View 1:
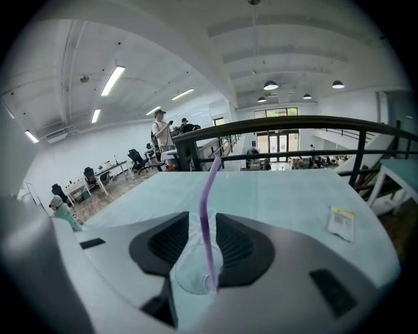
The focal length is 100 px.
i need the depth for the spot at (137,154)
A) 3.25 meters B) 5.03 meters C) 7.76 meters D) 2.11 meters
A

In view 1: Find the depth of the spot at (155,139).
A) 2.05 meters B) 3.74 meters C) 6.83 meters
A

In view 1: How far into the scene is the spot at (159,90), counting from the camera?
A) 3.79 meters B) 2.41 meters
A

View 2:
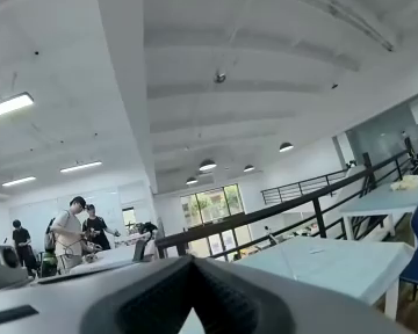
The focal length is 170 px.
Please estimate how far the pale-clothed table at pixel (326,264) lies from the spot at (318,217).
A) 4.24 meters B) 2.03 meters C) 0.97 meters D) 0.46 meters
C

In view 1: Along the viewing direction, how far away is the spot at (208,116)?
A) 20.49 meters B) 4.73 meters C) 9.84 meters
B

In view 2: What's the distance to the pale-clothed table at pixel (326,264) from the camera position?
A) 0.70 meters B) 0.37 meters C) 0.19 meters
A

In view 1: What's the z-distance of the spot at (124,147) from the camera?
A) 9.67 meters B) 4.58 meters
B

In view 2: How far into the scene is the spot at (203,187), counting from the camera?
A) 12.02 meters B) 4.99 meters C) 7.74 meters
C

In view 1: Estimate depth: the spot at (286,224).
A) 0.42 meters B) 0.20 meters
B

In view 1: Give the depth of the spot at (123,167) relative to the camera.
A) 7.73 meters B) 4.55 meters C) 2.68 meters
B

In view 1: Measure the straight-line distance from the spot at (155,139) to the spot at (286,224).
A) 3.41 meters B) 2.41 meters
B

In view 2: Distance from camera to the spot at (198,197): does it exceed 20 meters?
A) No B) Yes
A

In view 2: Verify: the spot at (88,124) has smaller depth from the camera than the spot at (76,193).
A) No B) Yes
B

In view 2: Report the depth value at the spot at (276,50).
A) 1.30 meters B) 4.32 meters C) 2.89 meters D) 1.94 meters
C

